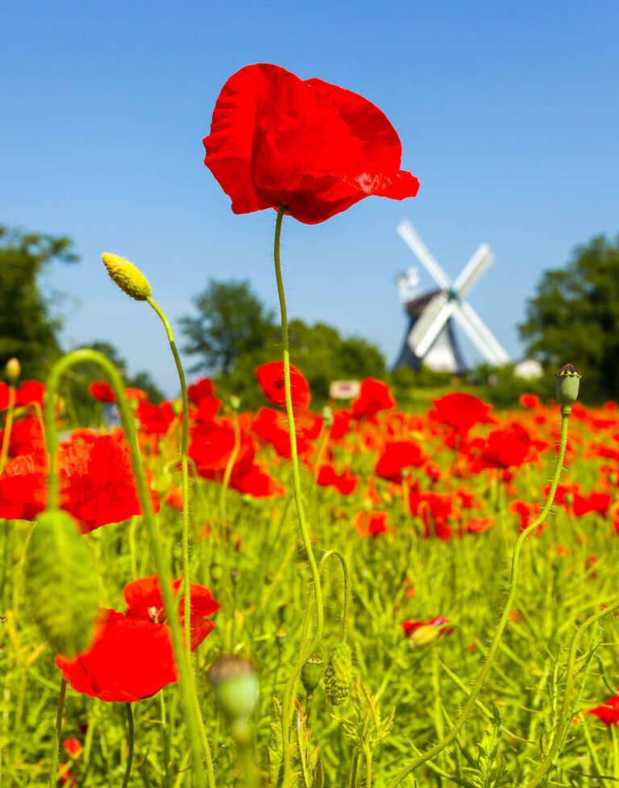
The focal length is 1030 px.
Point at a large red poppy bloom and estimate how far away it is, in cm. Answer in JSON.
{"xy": [301, 145], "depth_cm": 38.9}
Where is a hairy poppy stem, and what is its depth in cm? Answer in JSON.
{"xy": [184, 476], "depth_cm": 36.8}
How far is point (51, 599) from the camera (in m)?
0.27
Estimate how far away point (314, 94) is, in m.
0.39
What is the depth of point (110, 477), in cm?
42.7
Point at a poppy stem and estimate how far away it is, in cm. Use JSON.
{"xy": [301, 516], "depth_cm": 35.9}
